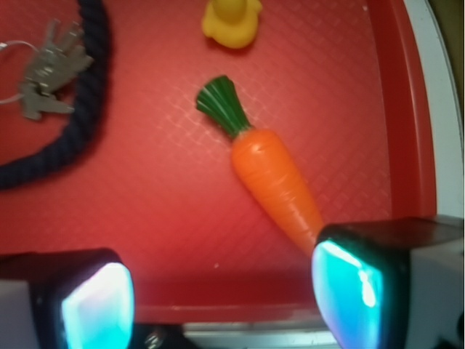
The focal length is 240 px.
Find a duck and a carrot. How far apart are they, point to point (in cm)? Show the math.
Duck: pixel (232, 21), depth: about 13.1 cm
Carrot: pixel (272, 182), depth: about 13.4 cm
Gap across the image: about 9.3 cm
Depth gap = 13.4 - 13.1 = 0.3 cm
Total distance = sqrt(gap across the image^2 + depth gap^2) = sqrt(9.3^2 + 0.3^2) = 9.3 cm
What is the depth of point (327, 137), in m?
0.144
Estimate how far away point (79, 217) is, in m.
0.152
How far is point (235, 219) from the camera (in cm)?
14.8
